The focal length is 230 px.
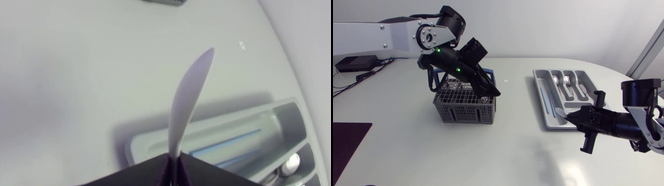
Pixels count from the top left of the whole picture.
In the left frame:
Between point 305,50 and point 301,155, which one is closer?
point 301,155

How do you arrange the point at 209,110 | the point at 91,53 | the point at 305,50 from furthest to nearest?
1. the point at 305,50
2. the point at 209,110
3. the point at 91,53

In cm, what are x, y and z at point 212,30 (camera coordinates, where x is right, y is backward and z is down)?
(8.8, -41.1, -12.0)

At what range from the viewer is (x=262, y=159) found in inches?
12.80

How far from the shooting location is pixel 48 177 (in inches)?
6.64

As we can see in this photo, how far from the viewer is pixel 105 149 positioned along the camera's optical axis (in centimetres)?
21.1

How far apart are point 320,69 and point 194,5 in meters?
0.43

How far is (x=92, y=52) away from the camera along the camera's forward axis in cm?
24.5

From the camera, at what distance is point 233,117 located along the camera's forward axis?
10.45 inches

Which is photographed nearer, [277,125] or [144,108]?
[144,108]

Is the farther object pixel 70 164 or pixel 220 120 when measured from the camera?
pixel 220 120

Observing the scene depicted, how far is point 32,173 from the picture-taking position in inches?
6.37

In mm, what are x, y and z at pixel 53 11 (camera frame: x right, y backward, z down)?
(-134, -231, -97)

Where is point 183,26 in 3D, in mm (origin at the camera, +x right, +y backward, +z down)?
(30, -362, -111)

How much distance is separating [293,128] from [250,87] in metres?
0.12

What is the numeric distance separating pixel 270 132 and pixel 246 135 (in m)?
0.09

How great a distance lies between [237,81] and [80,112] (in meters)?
0.28

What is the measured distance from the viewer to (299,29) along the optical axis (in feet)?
1.91

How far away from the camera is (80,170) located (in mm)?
189

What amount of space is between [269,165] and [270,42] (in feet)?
1.39

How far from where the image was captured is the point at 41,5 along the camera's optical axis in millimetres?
224

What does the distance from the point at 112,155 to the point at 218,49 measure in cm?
27.4

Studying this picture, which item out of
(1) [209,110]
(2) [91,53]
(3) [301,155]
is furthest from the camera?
(3) [301,155]
